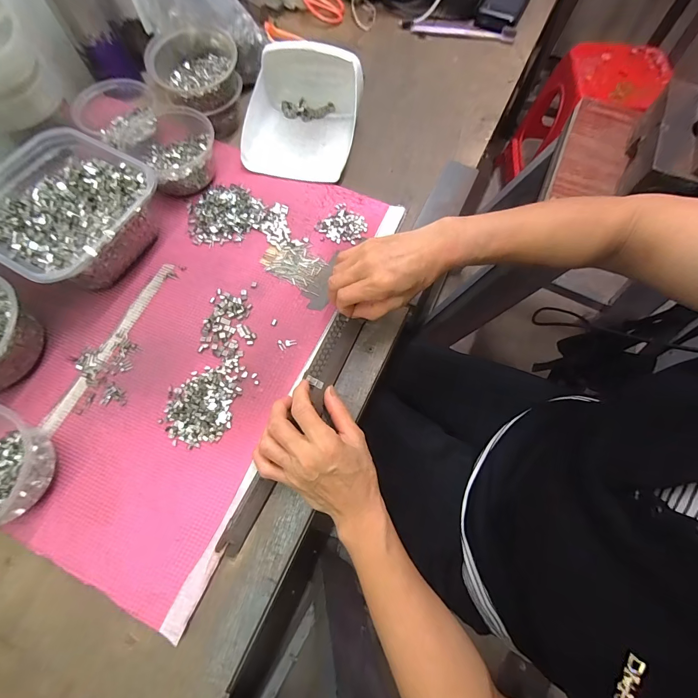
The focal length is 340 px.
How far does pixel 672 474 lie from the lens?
8.18 inches

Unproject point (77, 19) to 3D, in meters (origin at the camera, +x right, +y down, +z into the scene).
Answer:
(-0.363, -0.441, 0.457)

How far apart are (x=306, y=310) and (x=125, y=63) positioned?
0.486 m

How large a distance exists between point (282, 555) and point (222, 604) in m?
0.066

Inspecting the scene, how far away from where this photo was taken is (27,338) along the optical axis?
35.8 centimetres

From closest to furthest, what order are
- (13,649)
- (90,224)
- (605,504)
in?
(605,504), (13,649), (90,224)

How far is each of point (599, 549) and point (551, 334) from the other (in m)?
1.031

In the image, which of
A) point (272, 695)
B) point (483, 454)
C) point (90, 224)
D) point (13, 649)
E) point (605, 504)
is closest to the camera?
point (605, 504)

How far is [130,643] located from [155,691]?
45 millimetres

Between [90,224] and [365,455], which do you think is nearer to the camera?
[365,455]

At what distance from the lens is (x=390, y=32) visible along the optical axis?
24.53 inches

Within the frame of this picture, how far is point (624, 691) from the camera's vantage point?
0.186m

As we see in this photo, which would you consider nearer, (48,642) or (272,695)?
(48,642)

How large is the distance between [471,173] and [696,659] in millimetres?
519

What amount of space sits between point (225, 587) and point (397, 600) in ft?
0.524

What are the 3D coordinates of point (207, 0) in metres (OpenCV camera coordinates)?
(-0.187, -0.459, 0.449)

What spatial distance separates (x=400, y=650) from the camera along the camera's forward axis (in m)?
0.283

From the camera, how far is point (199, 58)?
18.96 inches

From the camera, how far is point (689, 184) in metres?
0.448

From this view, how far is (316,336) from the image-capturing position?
40.0 centimetres

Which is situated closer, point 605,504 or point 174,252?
point 605,504

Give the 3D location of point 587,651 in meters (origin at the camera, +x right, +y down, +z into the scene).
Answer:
(0.152, 0.194, 0.218)

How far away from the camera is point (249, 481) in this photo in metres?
0.338
